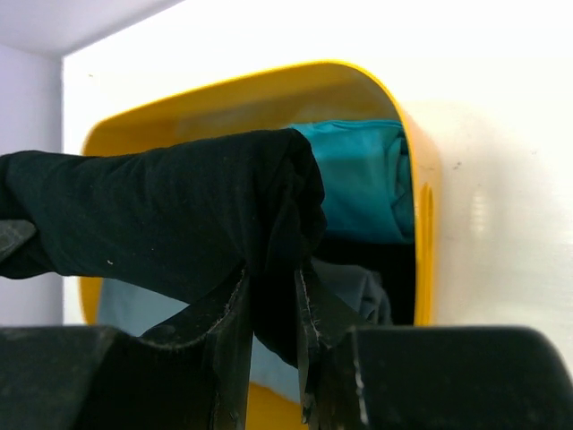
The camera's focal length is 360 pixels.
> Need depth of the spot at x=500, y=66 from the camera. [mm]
approx. 226 mm
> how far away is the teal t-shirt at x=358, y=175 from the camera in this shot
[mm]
approx. 231 mm
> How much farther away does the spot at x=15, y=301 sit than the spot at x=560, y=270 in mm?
approx. 409 mm
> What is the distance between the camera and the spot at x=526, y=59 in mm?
approx. 218 mm
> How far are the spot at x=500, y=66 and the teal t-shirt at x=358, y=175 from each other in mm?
approx. 115 mm
